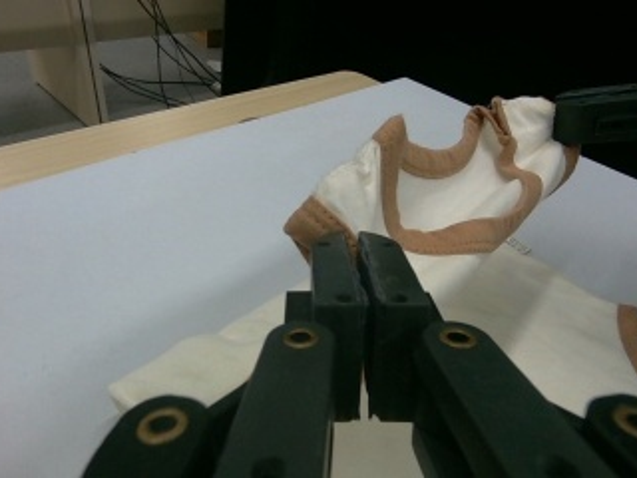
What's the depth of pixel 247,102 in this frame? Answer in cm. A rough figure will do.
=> approximately 51 centimetres
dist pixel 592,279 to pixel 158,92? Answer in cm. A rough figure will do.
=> approximately 195 centimetres
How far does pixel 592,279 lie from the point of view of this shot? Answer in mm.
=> approximately 321 millimetres
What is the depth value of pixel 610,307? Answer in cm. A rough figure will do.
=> approximately 30 centimetres
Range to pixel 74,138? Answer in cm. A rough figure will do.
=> approximately 40 centimetres
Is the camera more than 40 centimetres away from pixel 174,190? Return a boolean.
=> false
